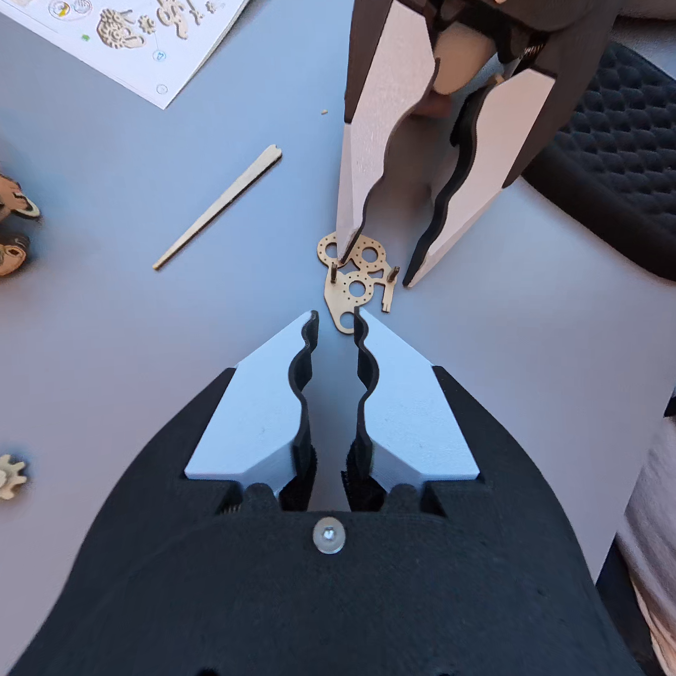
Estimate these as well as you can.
Tell me how far into the scene the spot at column 407, row 28 sits, measured from the camera.
Roughly 4.3 inches

the depth at the spot at column 640, row 45?
Roughly 8.9 inches

So how far away from us is the spot at column 661, row 161 in this picture?
Roughly 7.4 inches

Judge whether the spot at column 313, row 113 lies more than 3.9 inches away from the camera.
Yes

how far apart the spot at column 313, row 113 and the spot at column 668, row 241
Roughly 9.5 inches

